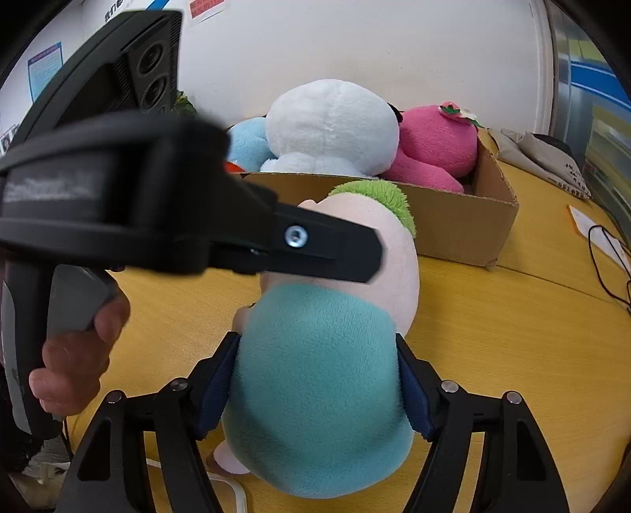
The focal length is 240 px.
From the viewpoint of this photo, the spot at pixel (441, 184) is 256 mm away.
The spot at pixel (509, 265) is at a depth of 205 mm.
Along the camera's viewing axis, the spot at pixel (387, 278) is 108 mm out.
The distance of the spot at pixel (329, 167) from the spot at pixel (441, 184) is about 145 mm.
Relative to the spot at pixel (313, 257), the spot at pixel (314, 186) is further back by 140 mm.
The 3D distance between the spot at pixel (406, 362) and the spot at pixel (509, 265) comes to 219 mm.
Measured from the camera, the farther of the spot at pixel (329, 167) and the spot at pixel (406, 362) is the spot at pixel (329, 167).
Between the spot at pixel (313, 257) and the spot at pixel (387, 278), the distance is 45 mm.
